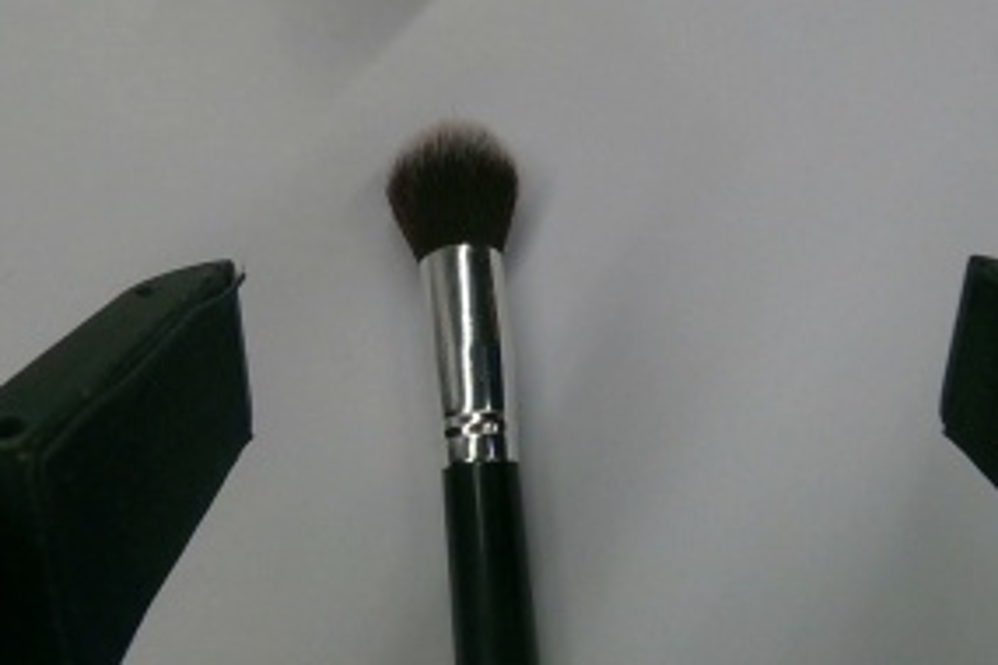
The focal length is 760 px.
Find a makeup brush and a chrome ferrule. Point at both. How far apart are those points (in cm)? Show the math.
Makeup brush: at (453, 183), depth ≈ 18.5 cm
Chrome ferrule: at (463, 271), depth ≈ 17.9 cm
Gap across the image ≈ 2.1 cm
Depth gap = 18.5 - 17.9 = 0.6 cm
Distance = √(gap across the image² + depth gap²) = √(2.1² + 0.6²) = 2.2 cm
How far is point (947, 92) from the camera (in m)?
0.207
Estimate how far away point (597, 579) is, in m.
0.159
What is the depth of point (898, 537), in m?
0.156
